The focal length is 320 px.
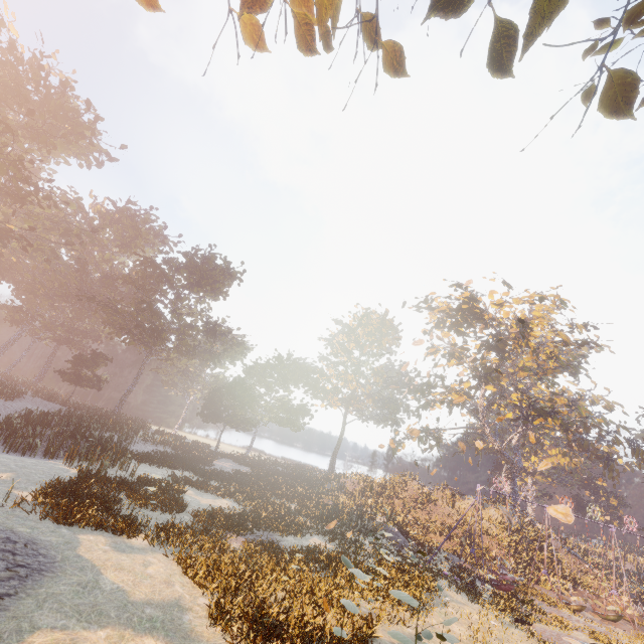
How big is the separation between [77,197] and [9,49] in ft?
45.5

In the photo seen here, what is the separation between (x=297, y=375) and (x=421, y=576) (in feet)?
147

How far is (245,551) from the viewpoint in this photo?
12.1 m

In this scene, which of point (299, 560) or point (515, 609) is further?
point (515, 609)

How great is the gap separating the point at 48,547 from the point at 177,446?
27.5 meters

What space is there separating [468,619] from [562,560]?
1084 inches

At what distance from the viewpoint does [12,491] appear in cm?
1158

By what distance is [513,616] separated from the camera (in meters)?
17.4

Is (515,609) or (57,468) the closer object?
(57,468)

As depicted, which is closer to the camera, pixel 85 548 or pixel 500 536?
pixel 85 548

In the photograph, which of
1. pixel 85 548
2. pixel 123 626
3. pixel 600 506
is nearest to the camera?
pixel 123 626

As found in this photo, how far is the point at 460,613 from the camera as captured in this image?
42.8 ft

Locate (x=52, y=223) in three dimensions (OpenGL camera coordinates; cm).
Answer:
(-3393, 1237, -4059)

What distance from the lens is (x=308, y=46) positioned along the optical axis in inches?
158

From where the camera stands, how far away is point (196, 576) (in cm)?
952

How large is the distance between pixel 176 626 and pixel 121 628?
116cm

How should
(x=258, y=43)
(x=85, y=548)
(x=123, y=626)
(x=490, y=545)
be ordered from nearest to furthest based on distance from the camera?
(x=258, y=43), (x=123, y=626), (x=85, y=548), (x=490, y=545)

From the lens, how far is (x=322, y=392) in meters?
55.1

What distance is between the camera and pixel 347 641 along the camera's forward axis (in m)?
7.98

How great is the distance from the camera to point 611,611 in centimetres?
2730

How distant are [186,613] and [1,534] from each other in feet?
18.4

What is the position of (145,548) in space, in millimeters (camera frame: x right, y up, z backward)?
(-5771, -7416, -10523)

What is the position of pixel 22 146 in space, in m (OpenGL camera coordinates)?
(-31.99, 18.76, -34.41)
